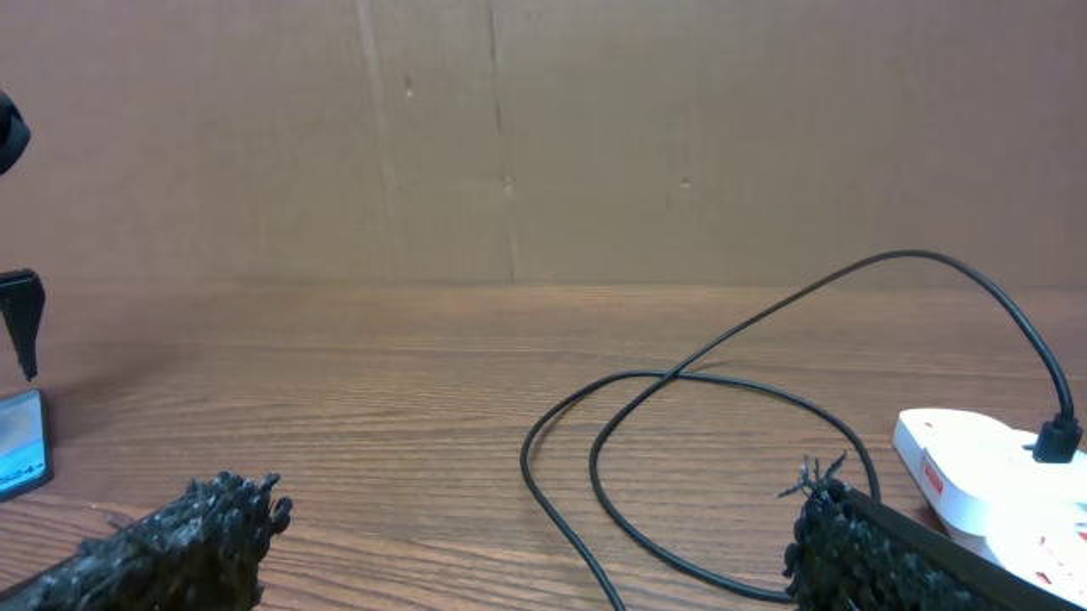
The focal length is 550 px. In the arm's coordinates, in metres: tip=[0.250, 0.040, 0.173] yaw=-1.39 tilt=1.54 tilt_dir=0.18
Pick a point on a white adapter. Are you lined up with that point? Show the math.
White adapter: pixel (1006, 499)
Going straight down, the gripper lands: below the picture
Offset right in the picture ≈ 0.211 m
Offset up in the picture ≈ 0.122 m
Picture right, in the arm's axes = (cos(yaw), sin(yaw)) = (cos(-1.39), sin(-1.39)) = (0.180, -0.984)
Picture up, in the arm's axes = (-sin(yaw), cos(yaw)) = (0.984, 0.180)
Move = offset right * picture right + offset up * picture up = 0.211 * (0.180, -0.984) + 0.122 * (0.984, 0.180) = (0.158, -0.186) m
New position = tip + move = (0.250, 0.040) + (0.158, -0.186) = (0.408, -0.146) m
Length of the move = sqrt(0.158^2 + (-0.186)^2) = 0.244 m
Lined up (within 0.02 m)? 0.244 >= 0.02, so no
